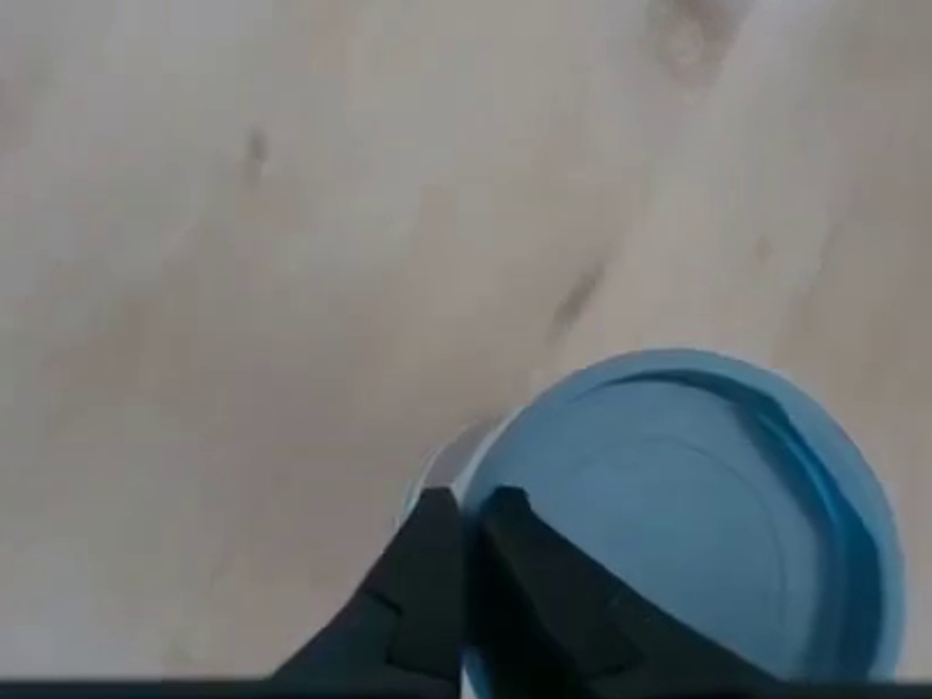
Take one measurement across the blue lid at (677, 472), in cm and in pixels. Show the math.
True span ≈ 6.4 cm
Edges: (539, 399), (899, 591)
Span in the image = √((899 − 539)² + (591 − 399)²) = 408 px
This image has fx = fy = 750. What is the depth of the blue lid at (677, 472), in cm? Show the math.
Distance from the camera = focal length × true span ÷ span in the image = 750 × 6.4 ÷ 408 = 11.8 cm
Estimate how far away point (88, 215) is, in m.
0.173
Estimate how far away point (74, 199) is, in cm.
17.3
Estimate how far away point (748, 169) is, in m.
0.195
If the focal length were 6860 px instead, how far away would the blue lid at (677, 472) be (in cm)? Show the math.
Distance from the camera = focal length × true span ÷ span in the image = 6860 × 6.4 ÷ 408 = 107.6 cm
